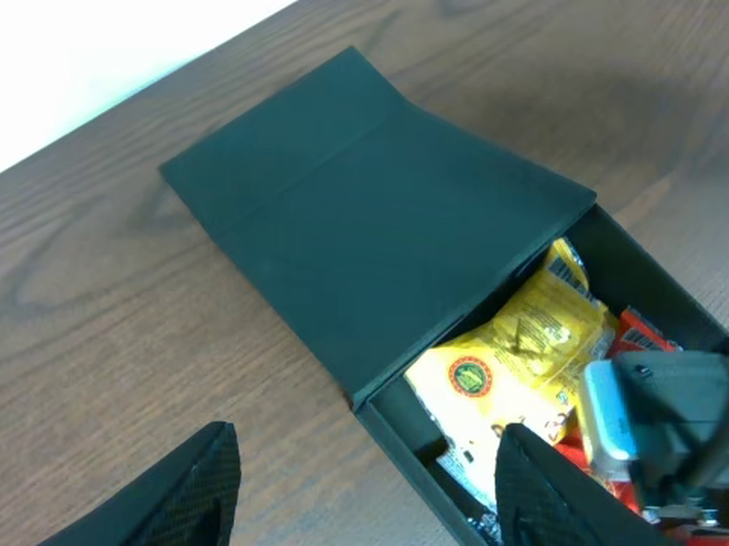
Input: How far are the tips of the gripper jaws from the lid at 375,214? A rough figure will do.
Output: Around 26 cm.
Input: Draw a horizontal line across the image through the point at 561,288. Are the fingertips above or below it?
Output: Below.
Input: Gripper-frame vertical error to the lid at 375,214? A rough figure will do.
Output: Down by 4 cm.
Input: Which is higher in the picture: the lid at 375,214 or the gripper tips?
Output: The lid at 375,214.
